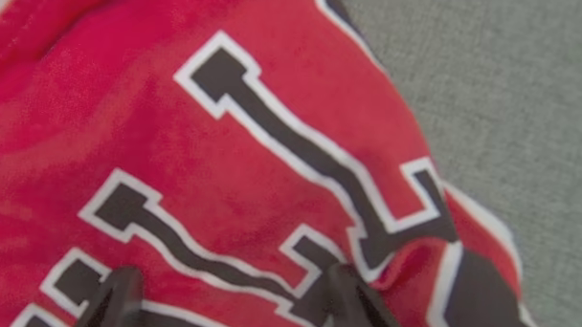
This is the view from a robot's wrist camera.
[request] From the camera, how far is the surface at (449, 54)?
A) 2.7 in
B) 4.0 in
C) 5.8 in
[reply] C
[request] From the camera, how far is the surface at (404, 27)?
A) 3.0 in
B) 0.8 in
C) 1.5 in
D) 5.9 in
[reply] D
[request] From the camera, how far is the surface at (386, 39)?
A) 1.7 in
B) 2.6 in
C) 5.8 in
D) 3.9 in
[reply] C
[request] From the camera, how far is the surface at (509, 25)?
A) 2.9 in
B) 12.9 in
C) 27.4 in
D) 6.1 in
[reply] D
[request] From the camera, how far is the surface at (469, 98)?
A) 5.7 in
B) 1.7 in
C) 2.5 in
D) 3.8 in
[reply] A
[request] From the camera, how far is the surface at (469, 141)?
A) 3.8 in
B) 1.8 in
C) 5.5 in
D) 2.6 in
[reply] C
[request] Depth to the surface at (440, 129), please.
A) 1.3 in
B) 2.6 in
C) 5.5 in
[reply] C
